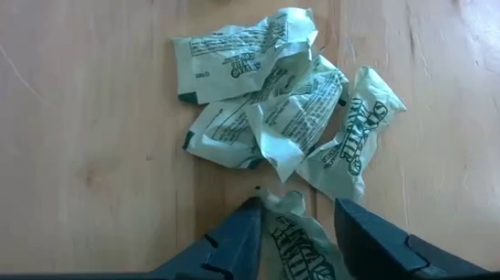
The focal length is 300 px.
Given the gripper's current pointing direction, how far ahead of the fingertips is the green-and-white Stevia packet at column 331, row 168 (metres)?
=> 0.007 metres.
